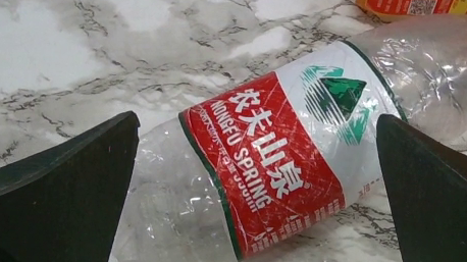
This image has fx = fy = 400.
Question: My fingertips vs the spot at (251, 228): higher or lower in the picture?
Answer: higher

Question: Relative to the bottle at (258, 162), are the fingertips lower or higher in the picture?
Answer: higher

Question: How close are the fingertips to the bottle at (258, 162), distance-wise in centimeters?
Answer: 1.6

